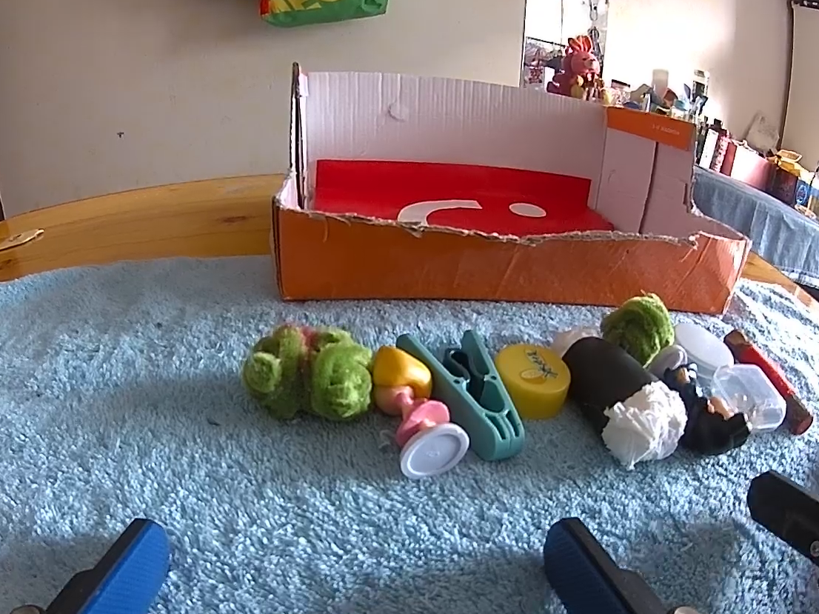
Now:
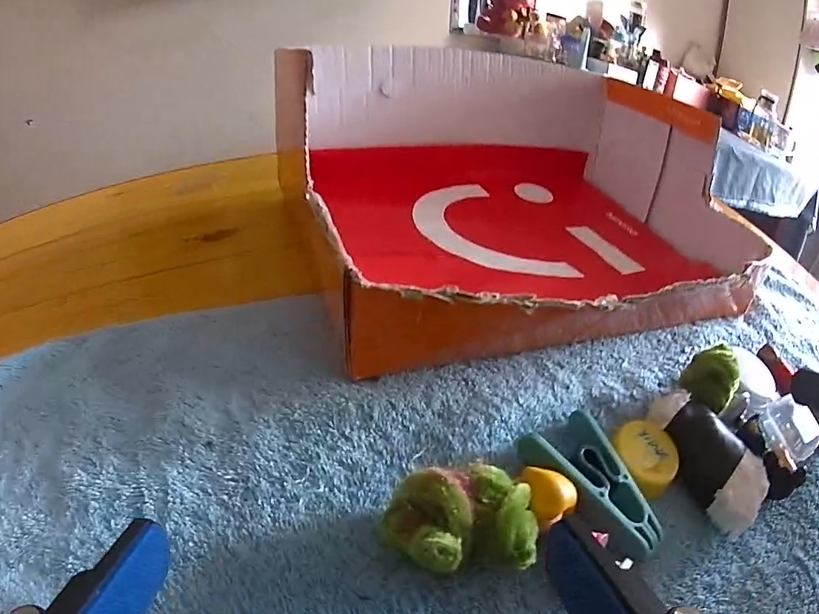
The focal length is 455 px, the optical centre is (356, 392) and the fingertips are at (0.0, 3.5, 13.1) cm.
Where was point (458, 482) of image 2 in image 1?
[301, 330]
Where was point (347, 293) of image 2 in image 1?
[275, 220]
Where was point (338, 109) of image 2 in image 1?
[351, 128]
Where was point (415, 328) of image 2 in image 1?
[328, 252]
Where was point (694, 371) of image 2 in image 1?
[614, 318]
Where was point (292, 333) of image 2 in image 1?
[257, 274]
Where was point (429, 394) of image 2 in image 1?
[341, 313]
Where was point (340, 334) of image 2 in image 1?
[280, 264]
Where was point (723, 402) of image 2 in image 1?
[646, 350]
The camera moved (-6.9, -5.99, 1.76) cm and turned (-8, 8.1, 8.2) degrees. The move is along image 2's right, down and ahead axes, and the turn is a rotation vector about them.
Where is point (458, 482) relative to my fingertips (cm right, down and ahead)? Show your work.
In image 1: (301, 330)
Lens distortion: small
Corrected for the turn = (301, 330) rotated by (8, -8.1, -8.2) degrees = (218, 275)
Disparity in x = 218 - 458 = -240 px
Pixels from centre = 218 - 356 = -138 px
Depth = (focal length · move right - pixels from centre · move ahead) / disparity = (455 · (-6.9) - (-138) · 1.76) / (-240) = (-3139.5 - (-242.88)) / (-240) = -2896.62 / (-240) = 12.1 cm
Right of the camera = (x - centre x) · depth / focal length = (458 - 356) · 12.1 / 455 = 2.7 cm
Down from the camera = (y - centre y) · depth / focal length = (482 - 392) · 12.1 / 455 = 2.4 cm
Offset = (right, down, depth) - fingertips = (2.7, 2.4, 12.1) - (0.0, 3.5, 13.1) = (2.7, -1.1, -1.0) cm
Between the fingers? maybe
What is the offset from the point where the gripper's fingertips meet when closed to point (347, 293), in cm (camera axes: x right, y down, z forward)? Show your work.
In image 1: (275, 220)
Lens distortion: small
Corrected for the turn = (275, 220) rotated by (8, -8.1, -8.2) degrees = (167, 154)
Disparity in x = 167 - 347 = -180 px
Pixels from centre = 167 - 356 = -189 px
Depth = (focal length · move right - pixels from centre · move ahead) / disparity = (455 · (-6.9) - (-189) · 1.76) / (-180) = (-3139.5 - (-332.64)) / (-180) = -2806.86 / (-180) = 15.6 cm
Right of the camera = (x - centre x) · depth / focal length = (347 - 356) · 15.6 / 455 = -0.3 cm
Down from the camera = (y - centre y) · depth / focal length = (293 - 392) · 15.6 / 455 = -3.4 cm
Offset = (right, down, depth) - fingertips = (-0.3, -3.4, 15.6) - (0.0, 3.5, 13.1) = (-0.3, -6.9, 2.5) cm
Between the fingers? no
